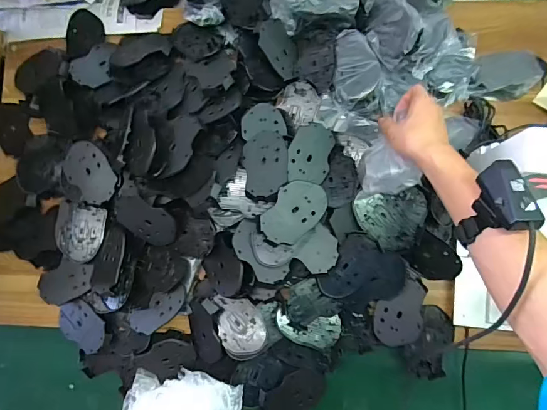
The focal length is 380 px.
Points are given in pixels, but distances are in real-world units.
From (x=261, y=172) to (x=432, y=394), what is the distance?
1.566 ft

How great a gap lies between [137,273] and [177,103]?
30.3 cm

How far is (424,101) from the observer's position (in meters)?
0.531

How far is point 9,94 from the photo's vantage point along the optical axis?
28.80 inches

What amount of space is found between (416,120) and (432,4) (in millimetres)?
271

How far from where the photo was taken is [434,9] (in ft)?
2.130

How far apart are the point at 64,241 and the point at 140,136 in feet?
0.786

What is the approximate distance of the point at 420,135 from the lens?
1.632 feet

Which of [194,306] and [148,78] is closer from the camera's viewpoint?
[194,306]

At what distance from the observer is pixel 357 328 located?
2.055ft

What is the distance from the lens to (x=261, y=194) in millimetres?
588

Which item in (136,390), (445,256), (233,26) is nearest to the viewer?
(136,390)

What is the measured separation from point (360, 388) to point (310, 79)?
0.542 m

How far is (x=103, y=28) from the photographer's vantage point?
2.374ft

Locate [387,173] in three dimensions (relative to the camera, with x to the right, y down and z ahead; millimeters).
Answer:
(158, -43, 535)

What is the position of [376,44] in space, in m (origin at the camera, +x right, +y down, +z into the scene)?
(0.171, -0.267, 0.652)

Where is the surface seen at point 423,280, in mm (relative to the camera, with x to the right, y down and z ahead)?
(246, 125, 635)

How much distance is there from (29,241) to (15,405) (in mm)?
317

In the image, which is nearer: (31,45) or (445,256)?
(445,256)

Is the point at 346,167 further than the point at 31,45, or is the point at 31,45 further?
the point at 31,45

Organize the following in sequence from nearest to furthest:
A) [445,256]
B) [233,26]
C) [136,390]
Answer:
[136,390], [445,256], [233,26]

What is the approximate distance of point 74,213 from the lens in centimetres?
65.7

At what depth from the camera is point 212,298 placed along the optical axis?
62.0cm
